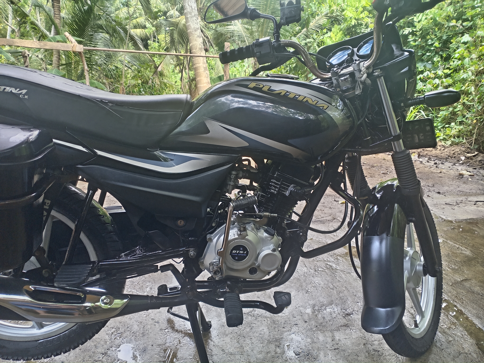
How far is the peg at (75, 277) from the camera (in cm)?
90.8
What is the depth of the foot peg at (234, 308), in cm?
99.4
